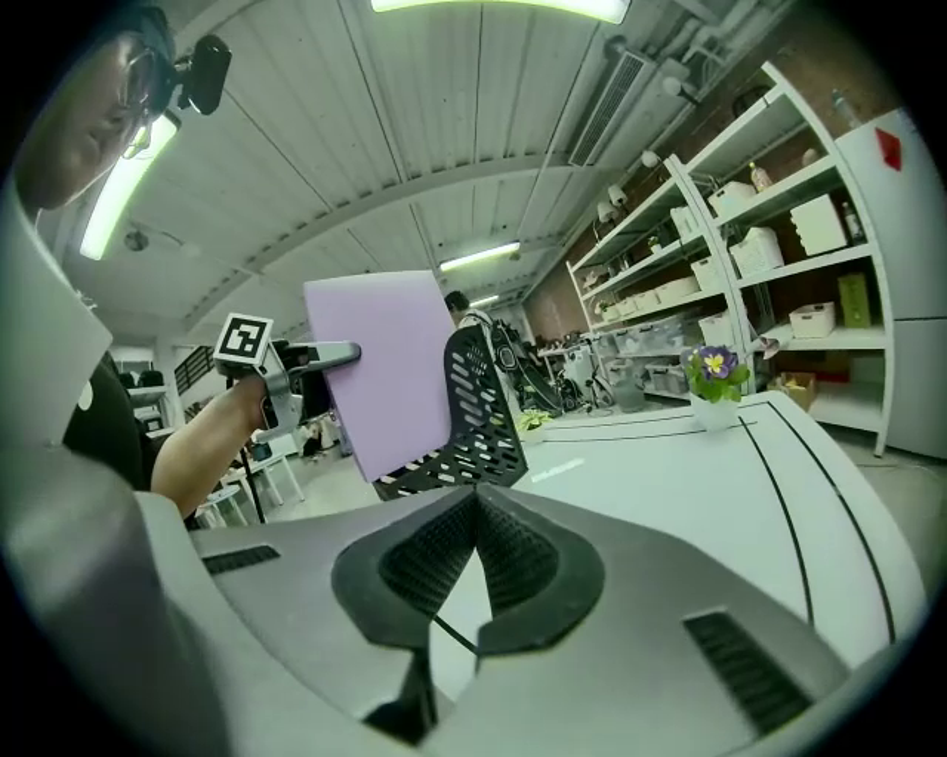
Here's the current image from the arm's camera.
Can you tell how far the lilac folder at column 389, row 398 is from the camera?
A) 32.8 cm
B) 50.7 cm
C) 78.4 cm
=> A
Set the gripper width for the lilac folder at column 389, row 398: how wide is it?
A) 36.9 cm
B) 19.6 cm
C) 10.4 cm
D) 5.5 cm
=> B
